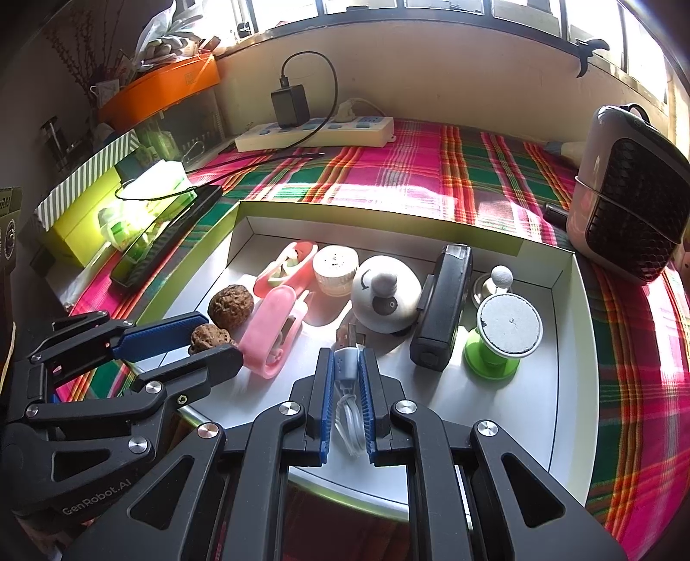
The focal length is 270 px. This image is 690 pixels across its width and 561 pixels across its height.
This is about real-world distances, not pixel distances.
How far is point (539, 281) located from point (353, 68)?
0.436 meters

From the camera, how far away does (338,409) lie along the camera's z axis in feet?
0.349

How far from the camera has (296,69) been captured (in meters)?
0.358

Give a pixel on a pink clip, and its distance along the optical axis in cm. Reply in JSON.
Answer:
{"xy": [276, 332], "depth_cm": 12.5}

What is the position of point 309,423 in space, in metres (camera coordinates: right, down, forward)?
(-0.011, 0.042, 0.076)

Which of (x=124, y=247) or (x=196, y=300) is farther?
(x=124, y=247)

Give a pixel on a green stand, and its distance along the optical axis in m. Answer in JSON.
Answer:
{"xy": [509, 326], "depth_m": 0.100}

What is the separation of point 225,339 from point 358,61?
464 mm

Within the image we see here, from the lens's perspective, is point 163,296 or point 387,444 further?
point 163,296

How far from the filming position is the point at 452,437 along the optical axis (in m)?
0.067

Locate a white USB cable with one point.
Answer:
[349, 410]

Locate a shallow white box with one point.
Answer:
(573, 345)

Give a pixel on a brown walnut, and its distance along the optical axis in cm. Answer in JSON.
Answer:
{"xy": [209, 338], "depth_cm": 11.8}

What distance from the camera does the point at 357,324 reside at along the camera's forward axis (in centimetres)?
14.8

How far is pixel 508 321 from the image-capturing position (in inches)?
3.98

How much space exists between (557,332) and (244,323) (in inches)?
7.52

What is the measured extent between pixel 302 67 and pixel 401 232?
42.9 centimetres

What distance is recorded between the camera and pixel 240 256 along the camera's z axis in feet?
0.655

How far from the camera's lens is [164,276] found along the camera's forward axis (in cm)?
20.7

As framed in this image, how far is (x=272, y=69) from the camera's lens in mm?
363

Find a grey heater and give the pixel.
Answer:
(625, 194)

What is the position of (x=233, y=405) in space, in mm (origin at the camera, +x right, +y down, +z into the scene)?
(-59, 63, 125)

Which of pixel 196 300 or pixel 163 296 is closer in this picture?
pixel 163 296
